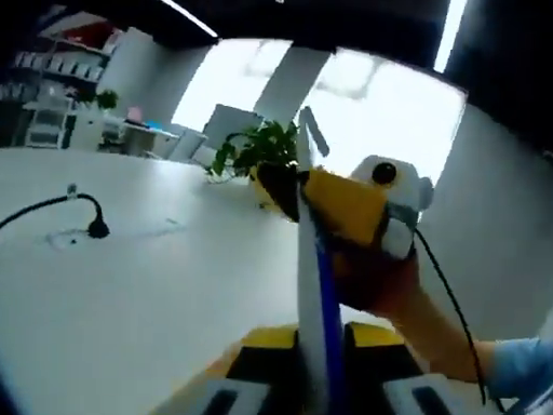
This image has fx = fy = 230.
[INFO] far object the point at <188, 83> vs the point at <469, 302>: point at <188, 83>
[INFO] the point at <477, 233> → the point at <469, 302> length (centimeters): 76
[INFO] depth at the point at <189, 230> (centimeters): 43
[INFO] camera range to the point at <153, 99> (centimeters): 394
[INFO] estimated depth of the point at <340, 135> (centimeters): 240
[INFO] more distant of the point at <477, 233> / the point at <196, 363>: point at <477, 233>
